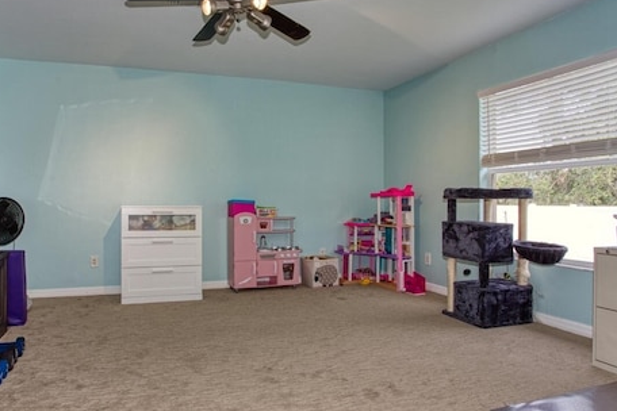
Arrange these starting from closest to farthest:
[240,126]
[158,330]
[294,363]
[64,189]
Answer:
[294,363] < [158,330] < [64,189] < [240,126]

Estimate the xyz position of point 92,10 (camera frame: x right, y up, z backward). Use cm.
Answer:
(-166, 150, -297)

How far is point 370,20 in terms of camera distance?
133 inches

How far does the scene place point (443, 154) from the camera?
4.63 m

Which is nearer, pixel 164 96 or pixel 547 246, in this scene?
pixel 547 246

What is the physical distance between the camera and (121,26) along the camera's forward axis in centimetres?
327

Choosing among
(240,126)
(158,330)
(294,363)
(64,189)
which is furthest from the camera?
(240,126)

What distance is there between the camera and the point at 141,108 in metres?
4.38

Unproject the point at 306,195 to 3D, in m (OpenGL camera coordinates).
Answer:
(-0.04, 0.13, -5.19)

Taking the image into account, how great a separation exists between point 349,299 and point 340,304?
26 cm

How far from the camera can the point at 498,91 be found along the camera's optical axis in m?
3.93

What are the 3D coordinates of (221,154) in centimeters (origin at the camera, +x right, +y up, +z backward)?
(-105, 60, -474)

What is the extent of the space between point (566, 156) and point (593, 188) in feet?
1.01

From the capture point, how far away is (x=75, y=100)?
414 centimetres

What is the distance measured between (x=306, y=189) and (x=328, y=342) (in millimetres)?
2556

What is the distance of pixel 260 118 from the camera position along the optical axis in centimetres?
494

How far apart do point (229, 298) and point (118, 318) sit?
116 centimetres

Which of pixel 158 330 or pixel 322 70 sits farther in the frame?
pixel 322 70

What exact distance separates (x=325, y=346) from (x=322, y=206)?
2.62 meters

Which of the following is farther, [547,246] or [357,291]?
[357,291]

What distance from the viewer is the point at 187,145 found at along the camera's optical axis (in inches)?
180

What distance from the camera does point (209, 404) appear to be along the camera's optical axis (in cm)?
199

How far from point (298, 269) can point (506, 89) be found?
278 cm
